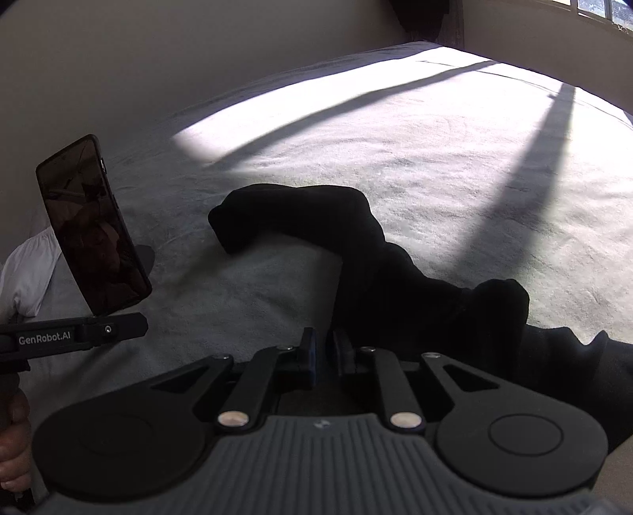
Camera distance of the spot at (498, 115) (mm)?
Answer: About 405mm.
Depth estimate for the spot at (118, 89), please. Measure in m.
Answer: About 0.89m.
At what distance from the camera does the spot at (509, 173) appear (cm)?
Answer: About 27cm.
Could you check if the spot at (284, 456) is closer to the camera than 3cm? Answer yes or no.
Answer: No.
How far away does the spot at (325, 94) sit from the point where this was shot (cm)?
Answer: About 56cm.
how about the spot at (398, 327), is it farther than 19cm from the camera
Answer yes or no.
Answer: No.
